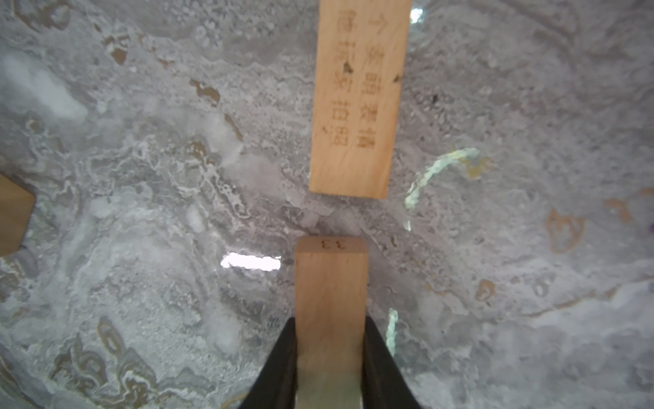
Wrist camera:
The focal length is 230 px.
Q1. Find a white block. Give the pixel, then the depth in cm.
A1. no white block in view

Q2. Is the spot at pixel column 119, row 110 more distant from the camera than 7 centimeters? Reply YES or NO.
A2. YES

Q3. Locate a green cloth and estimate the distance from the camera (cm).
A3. not visible

Q4. Tell me the distance from the viewpoint to the printed wood block located at column 357, row 99. Use cm. Leave out the unit.
A4. 7

Q5. what is distance of the spot at pixel column 393, row 239 to the camera
Use cm. Leave out the unit.
A5. 9

